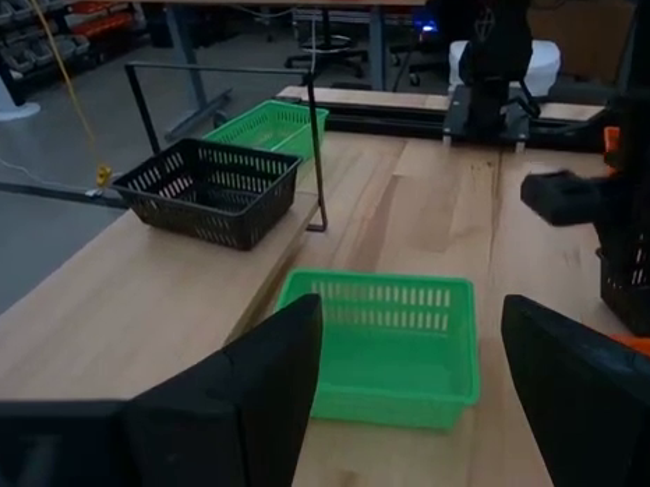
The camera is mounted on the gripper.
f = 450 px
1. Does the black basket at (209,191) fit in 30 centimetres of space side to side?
yep
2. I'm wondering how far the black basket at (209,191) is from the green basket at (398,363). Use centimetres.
28.9 centimetres
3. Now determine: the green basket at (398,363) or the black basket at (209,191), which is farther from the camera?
the black basket
